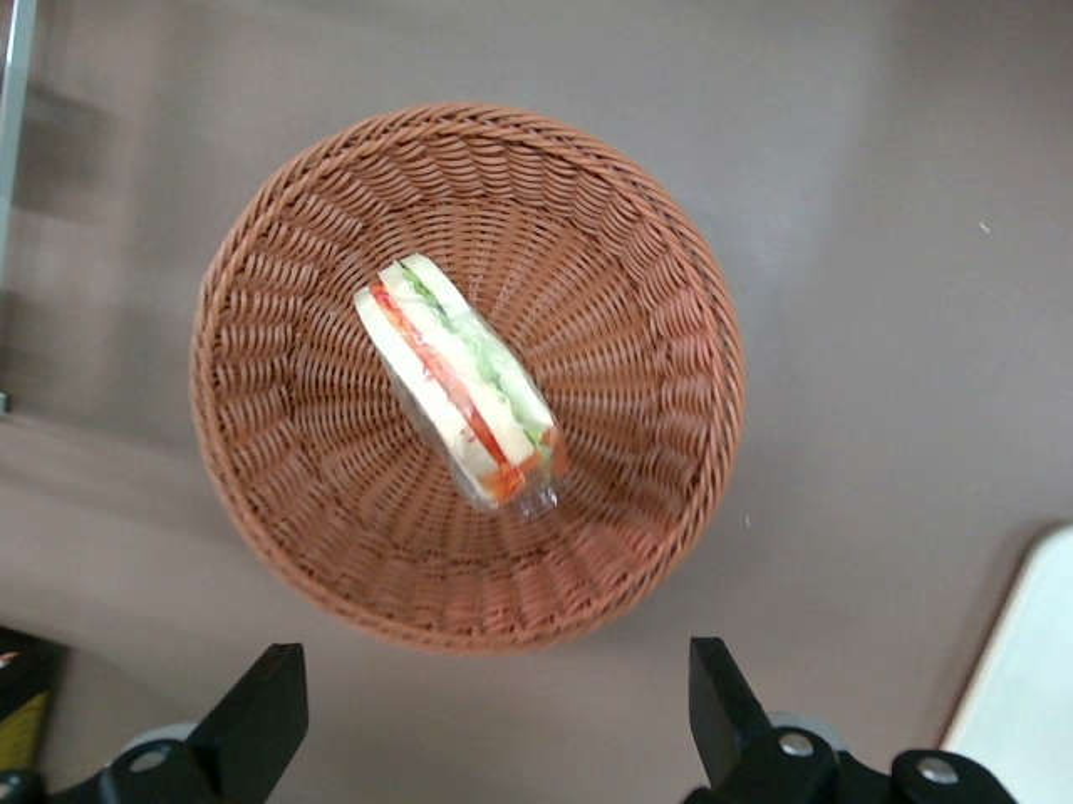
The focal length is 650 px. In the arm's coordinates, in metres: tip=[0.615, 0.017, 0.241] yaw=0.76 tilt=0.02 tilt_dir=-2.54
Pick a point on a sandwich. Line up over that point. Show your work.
Sandwich: pixel (458, 384)
Where the gripper would land: (517, 489)
Error right in the image: about -0.027 m
Error up in the image: about 0.043 m
Image right, in the arm's axes = (cos(yaw), sin(yaw)) = (cos(0.76), sin(0.76)) = (0.725, 0.689)
Image up, in the arm's axes = (-sin(yaw), cos(yaw)) = (-0.689, 0.725)
Move = error right * image right + error up * image up = -0.027 * (0.725, 0.689) + 0.043 * (-0.689, 0.725) = (-0.049, 0.013) m
Goal = tip + move = (0.615, 0.017) + (-0.049, 0.013) = (0.566, 0.030) m
Length of the move = sqrt((-0.049)^2 + 0.013^2) = 0.051 m
Already lined up (within 0.02 m)? 0.051 >= 0.02, so no
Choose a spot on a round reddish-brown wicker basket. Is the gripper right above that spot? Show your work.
Round reddish-brown wicker basket: pixel (302, 501)
Where the gripper would land: (517, 489)
Error right in the image: about -0.132 m
Error up in the image: about -0.034 m
Image right, in the arm's axes = (cos(yaw), sin(yaw)) = (cos(0.76), sin(0.76)) = (0.725, 0.689)
Image up, in the arm's axes = (-sin(yaw), cos(yaw)) = (-0.689, 0.725)
Move = error right * image right + error up * image up = -0.132 * (0.725, 0.689) + (-0.034) * (-0.689, 0.725) = (-0.072, -0.116) m
Goal = tip + move = (0.615, 0.017) + (-0.072, -0.116) = (0.543, -0.099) m
Length of the move = sqrt((-0.072)^2 + (-0.116)^2) = 0.137 m
Lined up (within 0.02 m)? 0.137 >= 0.02, so no
